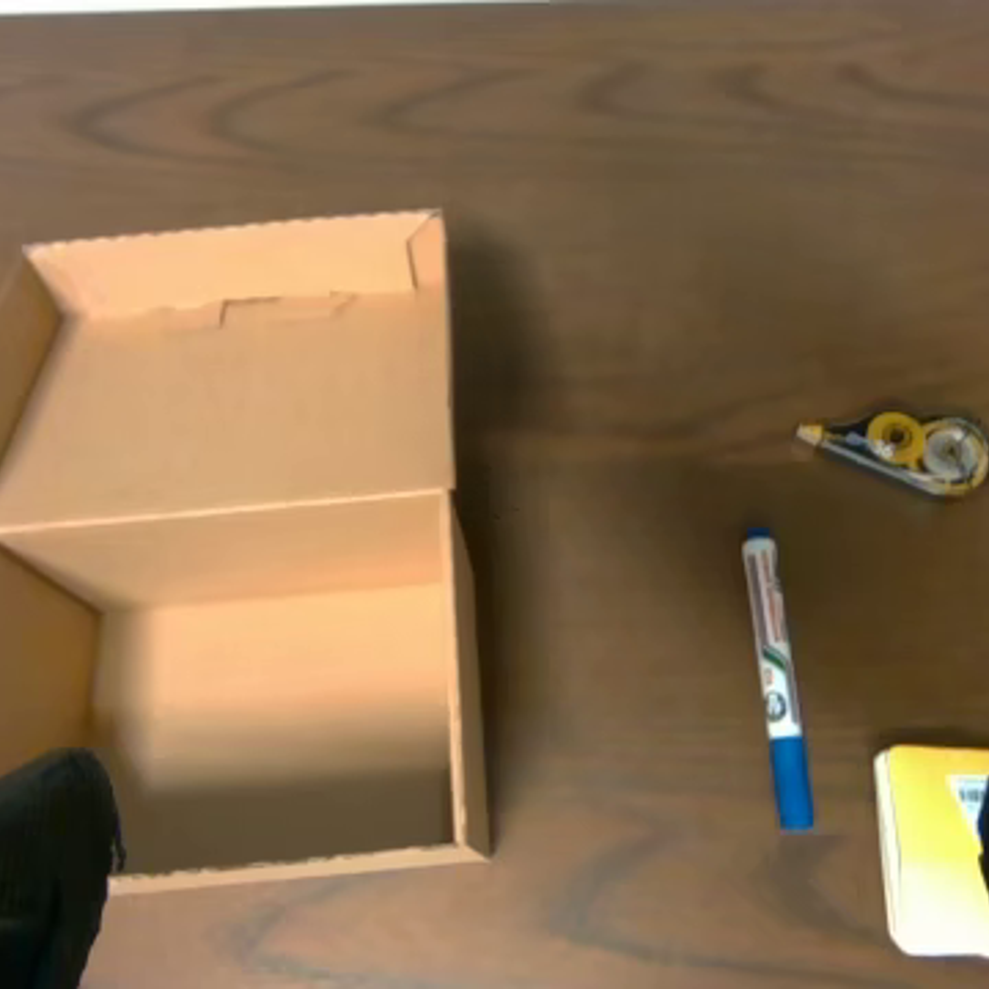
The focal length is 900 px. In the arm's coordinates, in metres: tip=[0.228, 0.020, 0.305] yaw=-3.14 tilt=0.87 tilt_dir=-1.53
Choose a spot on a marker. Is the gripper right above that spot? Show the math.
Marker: pixel (759, 545)
Spot straight below the gripper: (573, 888)
Error right in the picture: about 0.090 m
Error up in the picture: about 0.151 m
Picture right, in the arm's axes = (cos(yaw), sin(yaw)) = (cos(-3.14), sin(-3.14)) = (-1.000, -0.002)
Picture up, in the arm's axes = (-sin(yaw), cos(yaw)) = (0.002, -1.000)
Move = error right * picture right + error up * picture up = 0.090 * (-1.000, -0.002) + 0.151 * (0.002, -1.000) = (-0.090, -0.151) m
Goal = tip + move = (0.228, 0.020) + (-0.090, -0.151) = (0.138, -0.131) m
Distance to move = sqrt((-0.090)^2 + (-0.151)^2) = 0.176 m
Lined up (within 0.02 m)? 0.176 >= 0.02, so no
